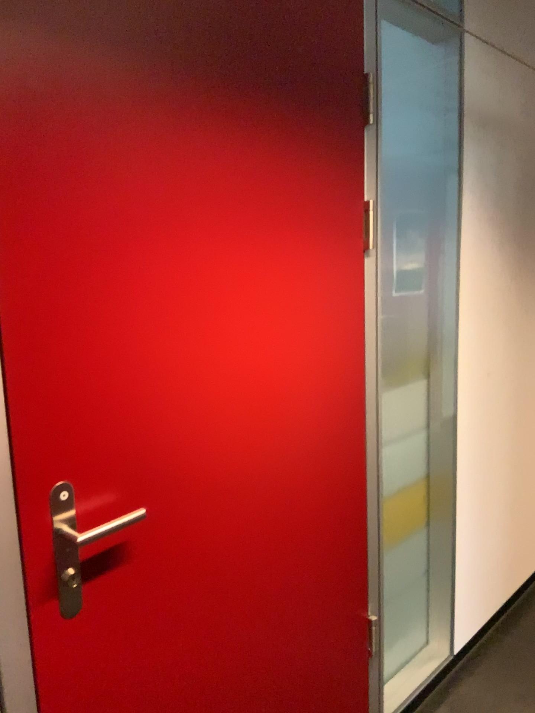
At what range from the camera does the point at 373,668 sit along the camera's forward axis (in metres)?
1.74

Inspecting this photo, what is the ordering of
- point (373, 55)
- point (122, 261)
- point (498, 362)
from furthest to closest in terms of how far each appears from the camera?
point (498, 362), point (373, 55), point (122, 261)

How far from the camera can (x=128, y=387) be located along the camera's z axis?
1.05 meters

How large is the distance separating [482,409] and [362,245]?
957 millimetres

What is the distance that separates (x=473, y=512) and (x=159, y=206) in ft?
5.75

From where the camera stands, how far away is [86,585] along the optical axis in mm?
1023

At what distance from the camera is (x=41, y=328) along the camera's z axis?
0.93 meters

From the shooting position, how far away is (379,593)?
1.81 m

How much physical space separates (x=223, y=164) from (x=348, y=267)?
458 millimetres

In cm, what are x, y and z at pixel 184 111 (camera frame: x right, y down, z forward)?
(-15, -43, 109)

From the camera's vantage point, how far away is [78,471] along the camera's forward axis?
995 millimetres

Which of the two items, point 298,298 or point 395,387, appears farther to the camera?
point 395,387

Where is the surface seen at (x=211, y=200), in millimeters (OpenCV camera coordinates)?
(-105, -286, 1157)

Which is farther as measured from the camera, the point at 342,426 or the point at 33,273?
the point at 342,426

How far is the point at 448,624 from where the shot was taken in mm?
2109

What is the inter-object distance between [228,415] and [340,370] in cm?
38

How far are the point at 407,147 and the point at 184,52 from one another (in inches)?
40.8

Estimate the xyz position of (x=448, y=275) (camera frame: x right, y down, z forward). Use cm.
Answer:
(59, -24, 195)

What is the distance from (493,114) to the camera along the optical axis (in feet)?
6.77

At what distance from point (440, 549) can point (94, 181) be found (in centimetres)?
169

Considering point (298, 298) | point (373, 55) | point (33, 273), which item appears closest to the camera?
point (33, 273)

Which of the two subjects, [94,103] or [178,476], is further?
[178,476]

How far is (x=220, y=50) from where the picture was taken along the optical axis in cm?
114
